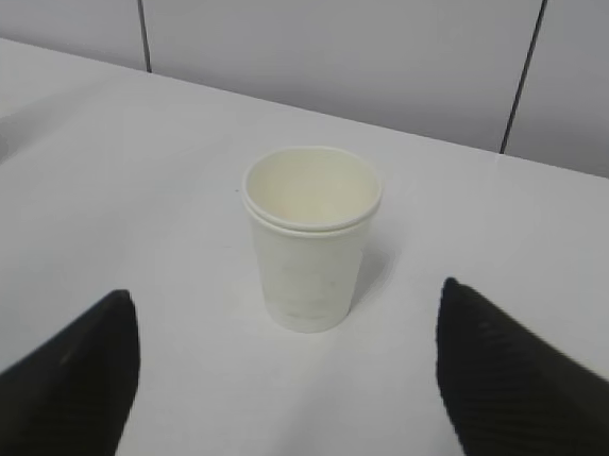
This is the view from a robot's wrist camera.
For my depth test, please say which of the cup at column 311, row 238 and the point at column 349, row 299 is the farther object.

the point at column 349, row 299

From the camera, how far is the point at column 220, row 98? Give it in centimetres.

53.5 cm

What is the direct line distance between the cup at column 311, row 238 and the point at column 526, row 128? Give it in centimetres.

31.7 cm

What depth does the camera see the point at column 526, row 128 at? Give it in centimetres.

47.5 cm

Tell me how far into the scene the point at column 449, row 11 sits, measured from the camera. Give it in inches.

17.3 in

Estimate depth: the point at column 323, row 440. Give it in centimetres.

23.6 cm

